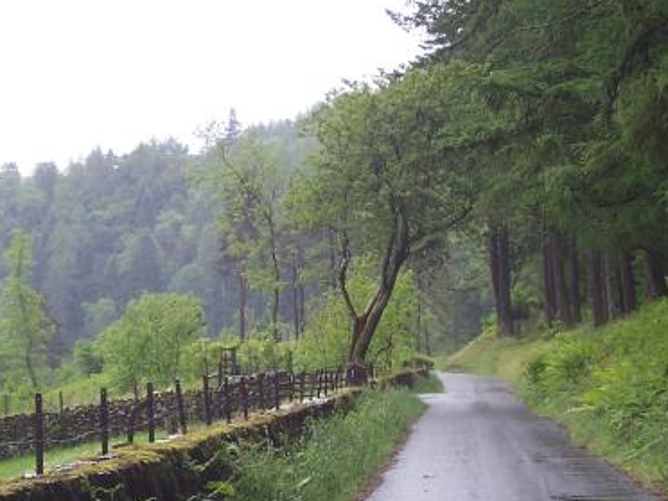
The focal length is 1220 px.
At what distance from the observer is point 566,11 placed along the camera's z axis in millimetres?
14898

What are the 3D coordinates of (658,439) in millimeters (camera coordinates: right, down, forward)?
(4057, 2360, 15079)

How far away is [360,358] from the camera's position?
4133 centimetres

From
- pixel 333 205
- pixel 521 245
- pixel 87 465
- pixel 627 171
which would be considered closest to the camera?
pixel 87 465

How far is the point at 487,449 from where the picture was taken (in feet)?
65.6

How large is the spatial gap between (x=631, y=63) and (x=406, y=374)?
91.7 feet

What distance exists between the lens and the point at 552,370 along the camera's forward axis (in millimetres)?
30589

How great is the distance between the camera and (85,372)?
257 ft

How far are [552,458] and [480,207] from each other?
13.0 meters

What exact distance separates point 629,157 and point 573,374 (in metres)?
12.2

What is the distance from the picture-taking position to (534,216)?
1398 inches

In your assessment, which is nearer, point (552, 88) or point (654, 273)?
point (552, 88)

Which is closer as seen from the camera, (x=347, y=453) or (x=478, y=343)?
(x=347, y=453)

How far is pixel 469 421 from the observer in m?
27.0

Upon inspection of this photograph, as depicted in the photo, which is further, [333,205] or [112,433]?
[333,205]

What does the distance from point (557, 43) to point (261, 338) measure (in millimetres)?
33509

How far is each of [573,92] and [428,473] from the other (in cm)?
651

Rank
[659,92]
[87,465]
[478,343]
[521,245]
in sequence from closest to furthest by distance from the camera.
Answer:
[87,465], [659,92], [521,245], [478,343]

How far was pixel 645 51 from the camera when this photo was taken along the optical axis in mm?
13512

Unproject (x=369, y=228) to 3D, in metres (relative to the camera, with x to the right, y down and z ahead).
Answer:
(1.18, -0.71, 40.66)

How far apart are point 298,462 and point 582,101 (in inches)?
338

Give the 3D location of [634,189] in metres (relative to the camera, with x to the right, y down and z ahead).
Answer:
(6.19, -1.26, 24.90)

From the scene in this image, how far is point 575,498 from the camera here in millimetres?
13672
